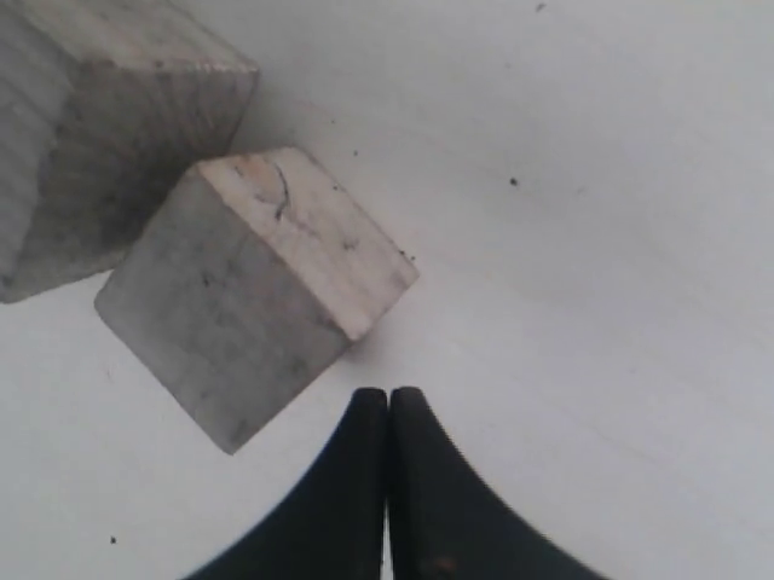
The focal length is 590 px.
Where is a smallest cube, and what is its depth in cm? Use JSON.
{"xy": [259, 271], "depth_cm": 9.6}
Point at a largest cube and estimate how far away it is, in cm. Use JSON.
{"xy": [122, 93], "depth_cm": 9.6}
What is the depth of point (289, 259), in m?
0.096
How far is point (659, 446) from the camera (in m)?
0.122
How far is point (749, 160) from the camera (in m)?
0.104
